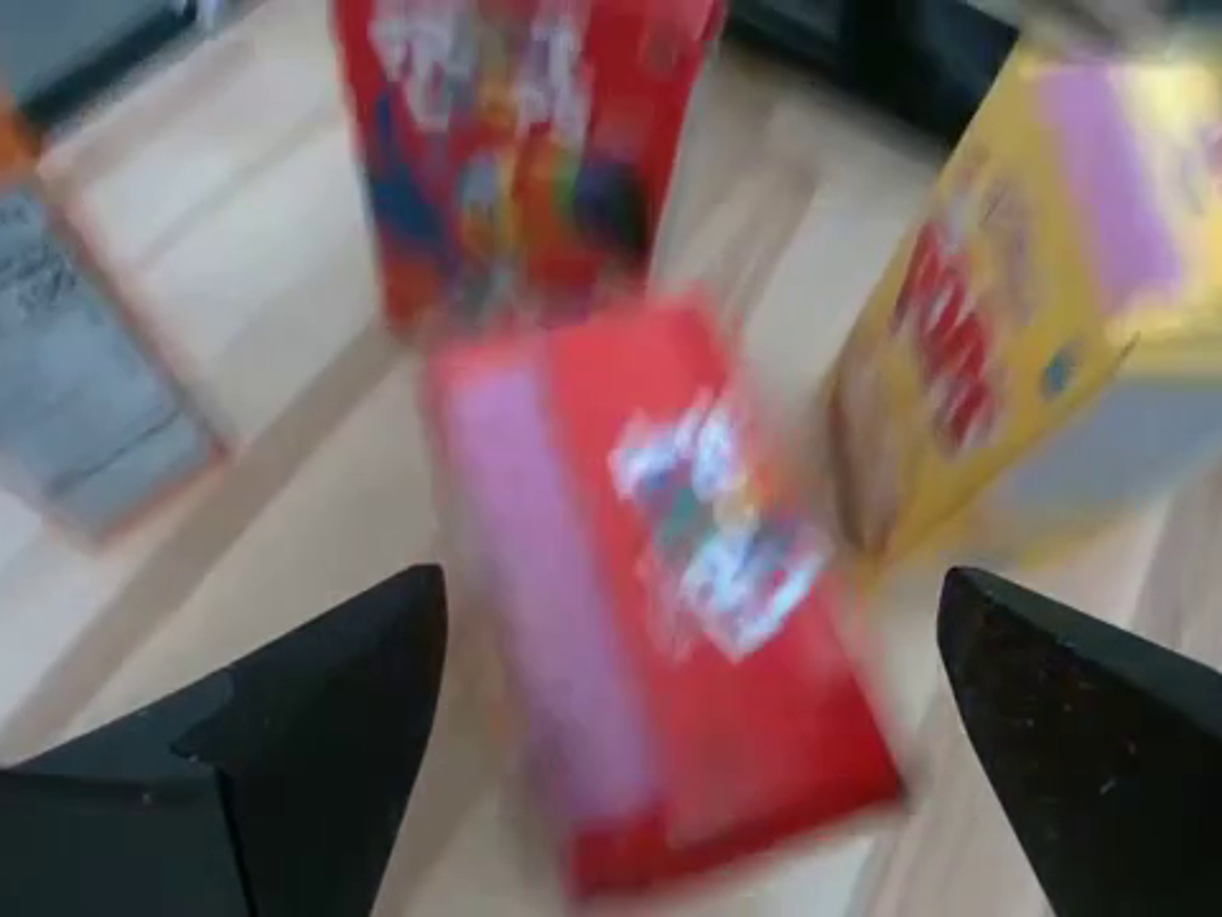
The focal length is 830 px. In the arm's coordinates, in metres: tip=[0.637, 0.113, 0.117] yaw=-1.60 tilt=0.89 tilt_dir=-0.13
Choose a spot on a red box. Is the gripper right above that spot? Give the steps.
Red box: at (703, 737)
Spot straight below the gripper: (700, 604)
Error right in the picture ≈ -0.003 m
Error up in the picture ≈ -0.020 m
Picture right, in the arm's axes = (cos(yaw), sin(yaw)) = (cos(-1.60), sin(-1.60)) = (-0.029, -1.000)
Picture up, in the arm's axes = (-sin(yaw), cos(yaw)) = (1.000, -0.029)
Move = error right * picture right + error up * picture up = -0.003 * (-0.029, -1.000) + (-0.020) * (1.000, -0.029) = (-0.020, 0.004) m
Target = tip + move = (0.637, 0.113) + (-0.020, 0.004) = (0.617, 0.117) m
Length of the move = sqrt((-0.020)^2 + 0.004^2) = 0.02040 m
Lined up (within 0.02 m)? 0.02040 >= 0.02, so no
